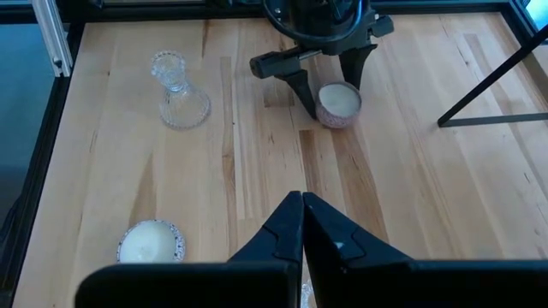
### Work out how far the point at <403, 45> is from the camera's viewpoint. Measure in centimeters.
45.6 cm

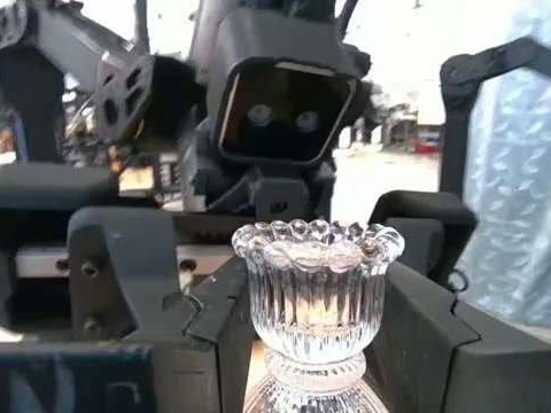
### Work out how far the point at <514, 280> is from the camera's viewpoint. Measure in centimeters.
203.7 cm

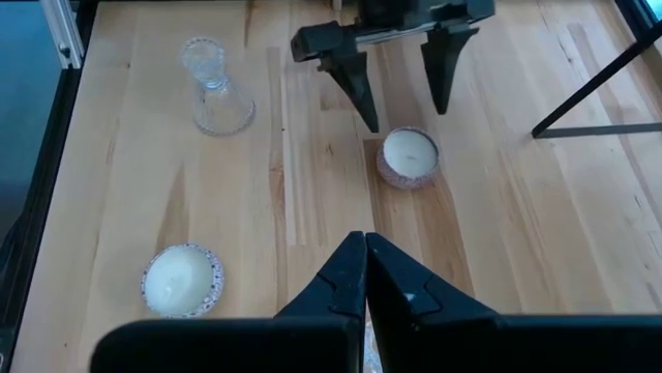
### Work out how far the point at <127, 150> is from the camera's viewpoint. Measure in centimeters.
35.1 cm

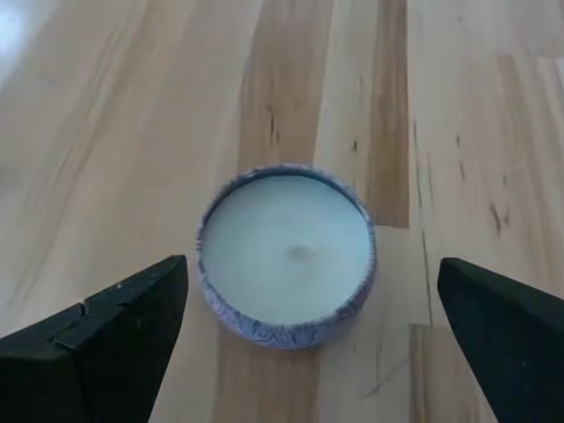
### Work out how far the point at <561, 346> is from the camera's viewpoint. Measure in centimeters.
6.6 cm

